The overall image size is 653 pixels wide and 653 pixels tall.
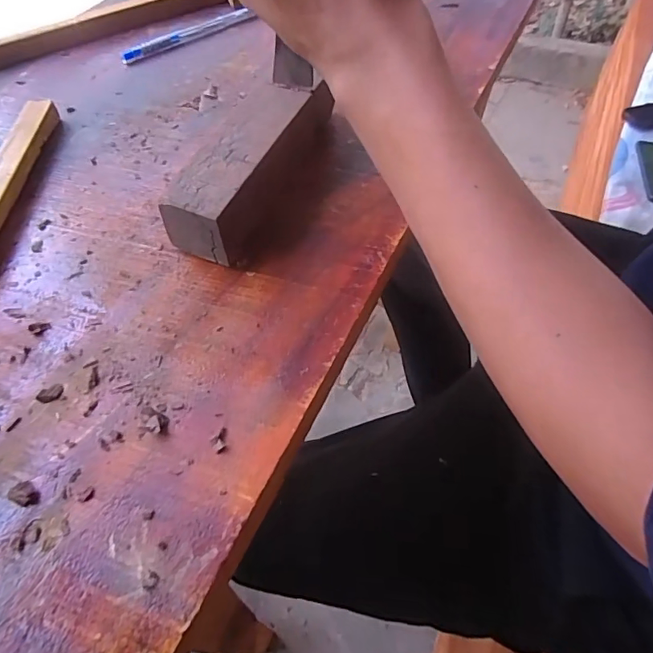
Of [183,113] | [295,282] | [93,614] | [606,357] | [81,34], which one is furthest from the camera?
[81,34]

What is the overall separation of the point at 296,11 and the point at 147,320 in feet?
0.539

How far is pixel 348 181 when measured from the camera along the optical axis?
0.283 m

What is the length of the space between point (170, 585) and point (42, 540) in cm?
5.3

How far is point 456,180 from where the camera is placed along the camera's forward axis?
0.198 m

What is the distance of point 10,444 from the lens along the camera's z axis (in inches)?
7.77

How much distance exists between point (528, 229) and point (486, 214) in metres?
0.020

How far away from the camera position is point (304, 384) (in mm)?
213

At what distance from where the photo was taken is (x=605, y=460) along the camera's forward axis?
19.7cm

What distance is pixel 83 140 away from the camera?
1.009ft

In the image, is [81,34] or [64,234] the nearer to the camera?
[64,234]

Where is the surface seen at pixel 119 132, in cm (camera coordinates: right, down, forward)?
(-14.7, -13.8, 31.0)

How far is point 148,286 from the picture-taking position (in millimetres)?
241

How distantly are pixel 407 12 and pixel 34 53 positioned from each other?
0.356m

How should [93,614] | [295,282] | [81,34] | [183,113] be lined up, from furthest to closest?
[81,34]
[183,113]
[295,282]
[93,614]

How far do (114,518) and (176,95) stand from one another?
295mm

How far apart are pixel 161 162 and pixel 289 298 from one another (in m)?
0.142

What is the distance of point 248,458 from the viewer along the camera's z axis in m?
0.196

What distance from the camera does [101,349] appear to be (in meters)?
0.221

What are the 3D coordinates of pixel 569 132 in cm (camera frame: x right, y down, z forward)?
(89.7, -72.6, 172.9)

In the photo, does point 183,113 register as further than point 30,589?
Yes

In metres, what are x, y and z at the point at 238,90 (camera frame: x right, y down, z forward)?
(-0.068, -0.182, 0.338)

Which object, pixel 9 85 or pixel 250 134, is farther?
pixel 9 85
